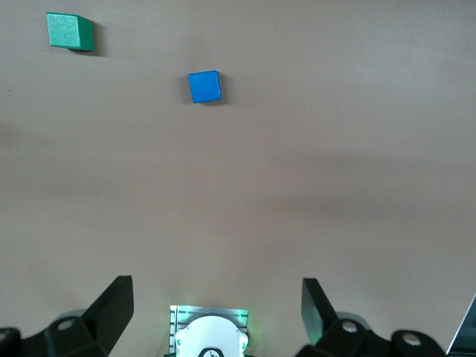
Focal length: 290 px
How wide is the blue block at pixel (204, 83) where the fingers would close on it in mm? Tell me briefly.
=> About 49 mm.
camera to the blue block at pixel (204, 83) distance pls
I need it in mm. Tell me briefly.
=> Looks like 497 mm.
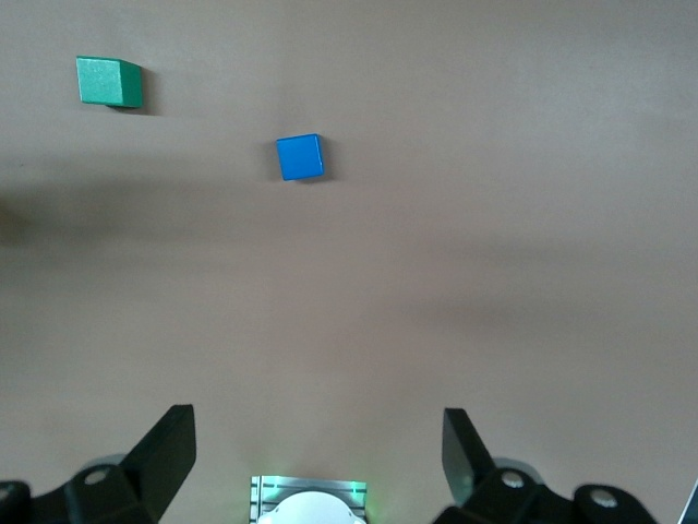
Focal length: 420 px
camera to the blue block at pixel (301, 163) distance pls
I need it in mm. Tell me briefly.
=> Looks like 510 mm.
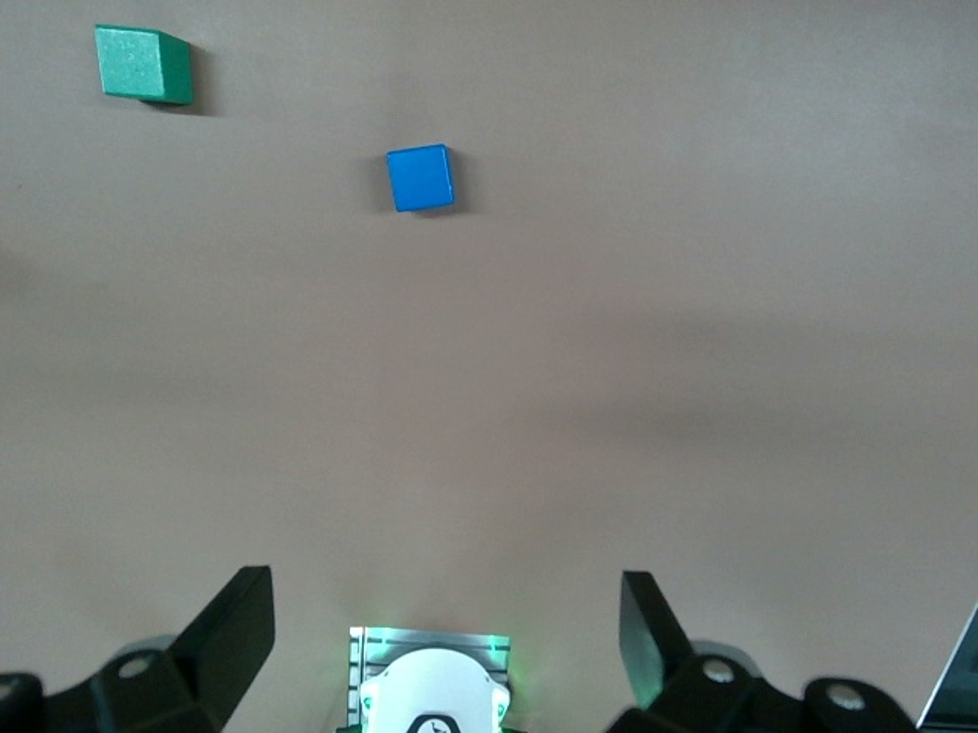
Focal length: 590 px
camera to the blue block at pixel (419, 171) distance pls
I need it in mm. Tell me briefly.
=> Looks like 497 mm.
